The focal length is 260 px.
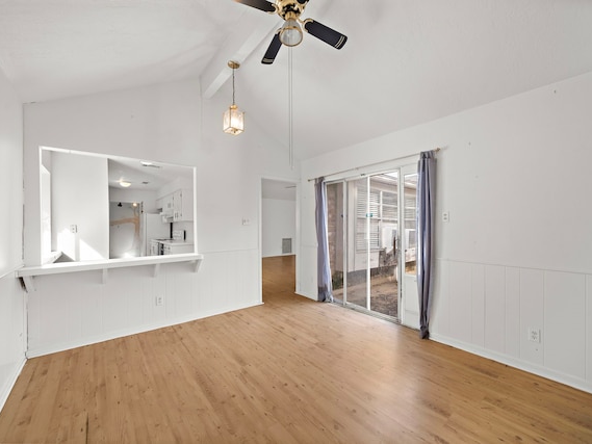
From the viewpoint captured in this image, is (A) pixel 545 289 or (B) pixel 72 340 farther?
(B) pixel 72 340

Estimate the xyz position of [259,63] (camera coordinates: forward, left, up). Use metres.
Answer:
(3.17, 0.44, 1.91)

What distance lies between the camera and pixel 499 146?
257 cm

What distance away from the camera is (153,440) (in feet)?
5.43

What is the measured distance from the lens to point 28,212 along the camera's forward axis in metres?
2.63

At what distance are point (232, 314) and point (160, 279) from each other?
1136 millimetres

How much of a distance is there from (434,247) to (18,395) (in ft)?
13.4

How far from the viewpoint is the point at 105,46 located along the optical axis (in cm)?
220

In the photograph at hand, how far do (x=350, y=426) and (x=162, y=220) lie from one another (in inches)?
232

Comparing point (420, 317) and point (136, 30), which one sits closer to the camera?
point (136, 30)

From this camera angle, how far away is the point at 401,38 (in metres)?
2.35

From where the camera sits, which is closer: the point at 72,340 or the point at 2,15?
the point at 2,15

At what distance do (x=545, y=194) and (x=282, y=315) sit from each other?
10.8 feet

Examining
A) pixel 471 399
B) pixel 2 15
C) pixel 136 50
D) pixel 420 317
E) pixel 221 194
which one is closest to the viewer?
pixel 2 15

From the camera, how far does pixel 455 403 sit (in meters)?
1.96

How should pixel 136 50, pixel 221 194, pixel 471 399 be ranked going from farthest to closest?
pixel 221 194, pixel 136 50, pixel 471 399

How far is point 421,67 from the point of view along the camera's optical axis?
2.53 m

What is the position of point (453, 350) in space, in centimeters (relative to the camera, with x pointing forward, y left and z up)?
(278, -167, -137)

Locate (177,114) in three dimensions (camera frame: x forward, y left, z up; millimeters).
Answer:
(3602, 1625, 1469)

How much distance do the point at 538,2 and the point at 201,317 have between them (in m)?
4.65

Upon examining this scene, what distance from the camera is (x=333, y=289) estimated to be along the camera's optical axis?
457 cm

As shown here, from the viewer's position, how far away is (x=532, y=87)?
7.72 ft

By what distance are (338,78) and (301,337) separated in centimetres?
305
